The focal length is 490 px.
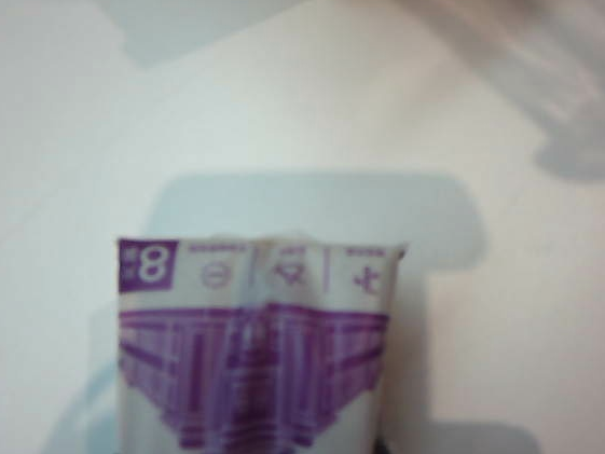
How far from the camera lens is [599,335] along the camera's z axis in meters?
0.12

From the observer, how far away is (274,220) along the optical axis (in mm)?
124

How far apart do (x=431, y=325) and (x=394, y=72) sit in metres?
0.07

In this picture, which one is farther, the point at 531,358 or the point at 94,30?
the point at 94,30

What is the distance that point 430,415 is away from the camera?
0.11 metres

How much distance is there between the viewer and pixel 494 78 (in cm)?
13.4

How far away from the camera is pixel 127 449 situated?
0.250 ft

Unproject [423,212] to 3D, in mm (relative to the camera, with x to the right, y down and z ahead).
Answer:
(31, -4, 124)

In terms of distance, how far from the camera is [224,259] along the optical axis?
83 mm

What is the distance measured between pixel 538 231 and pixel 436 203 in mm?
26

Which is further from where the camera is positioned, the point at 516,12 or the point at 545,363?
the point at 516,12

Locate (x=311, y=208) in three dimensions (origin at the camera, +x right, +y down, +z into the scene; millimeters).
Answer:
(2, -5, 125)

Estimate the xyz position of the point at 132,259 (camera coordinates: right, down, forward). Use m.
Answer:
(-0.029, 0.005, 0.083)

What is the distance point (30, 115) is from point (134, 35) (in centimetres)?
3.6

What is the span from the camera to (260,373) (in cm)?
7.9

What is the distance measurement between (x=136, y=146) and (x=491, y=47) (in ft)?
0.33

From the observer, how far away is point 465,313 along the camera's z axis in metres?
0.12

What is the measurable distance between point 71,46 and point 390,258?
0.365ft

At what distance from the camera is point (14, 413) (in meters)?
0.11

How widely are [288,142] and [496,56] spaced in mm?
63

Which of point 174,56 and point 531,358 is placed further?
point 174,56
